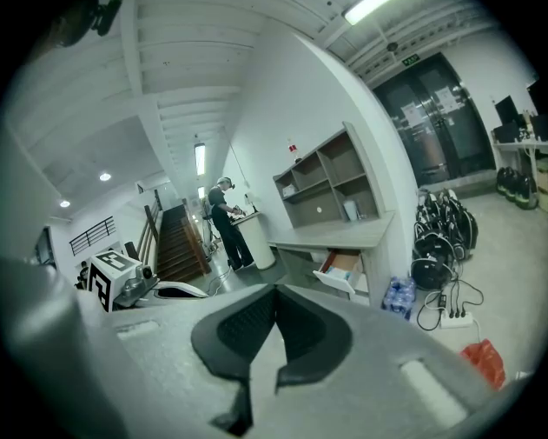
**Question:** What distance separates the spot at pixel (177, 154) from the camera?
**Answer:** 228.3 centimetres

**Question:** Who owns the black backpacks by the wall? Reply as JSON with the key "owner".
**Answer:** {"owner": "can't tell from the photo"}

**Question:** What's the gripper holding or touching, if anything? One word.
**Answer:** Nothing

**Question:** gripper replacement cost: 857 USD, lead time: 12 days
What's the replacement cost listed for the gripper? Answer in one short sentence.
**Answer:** The gripper replacement cost is listed as 857 USD.

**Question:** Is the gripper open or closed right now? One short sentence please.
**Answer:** The gripper looks closed or nearly closed, with the finger tips together.

